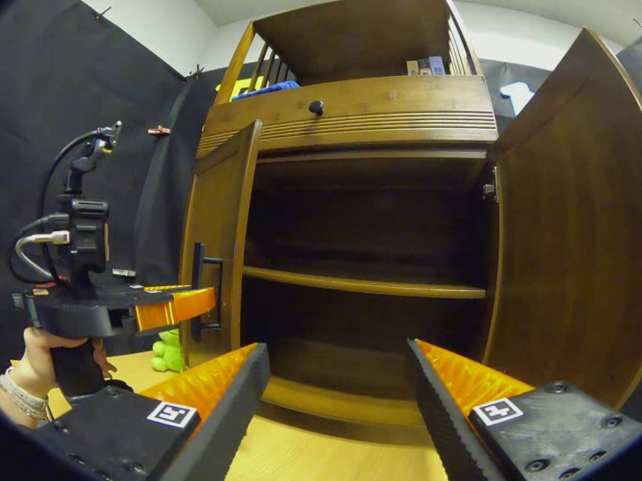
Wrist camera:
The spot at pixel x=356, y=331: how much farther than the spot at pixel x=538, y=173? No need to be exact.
About 53 centimeters.
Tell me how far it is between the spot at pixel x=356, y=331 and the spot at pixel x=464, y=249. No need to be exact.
About 38 centimeters.
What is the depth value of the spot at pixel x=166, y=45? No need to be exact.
About 112 centimeters.
